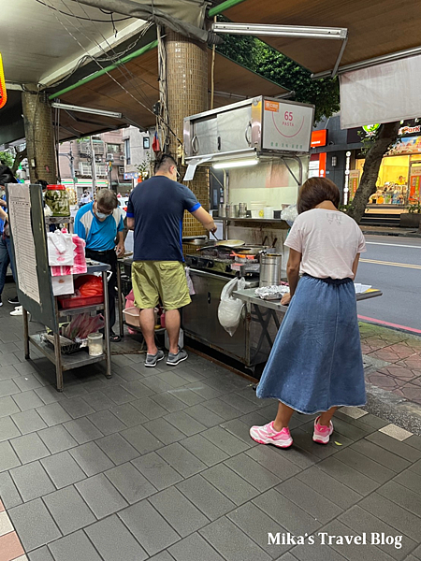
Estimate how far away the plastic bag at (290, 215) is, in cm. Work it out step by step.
Opposite edges: (290, 205), (290, 227)
Real span ≈ 21.1 cm
Span in the image = 227 − 205 = 22 px
Focal length ≈ 420 px
Depth = focal length × real span / span in the image = 420 × 21.1 / 22 = 402.8 cm
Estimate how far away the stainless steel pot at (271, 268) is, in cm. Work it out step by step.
Opposite edges: (270, 253), (269, 286)
Real span ≈ 29.2 cm
Span in the image = √((270 − 269)² + (286 − 253)²) = 33 px
Depth = focal length × real span / span in the image = 420 × 29.2 / 33 = 371.6 cm
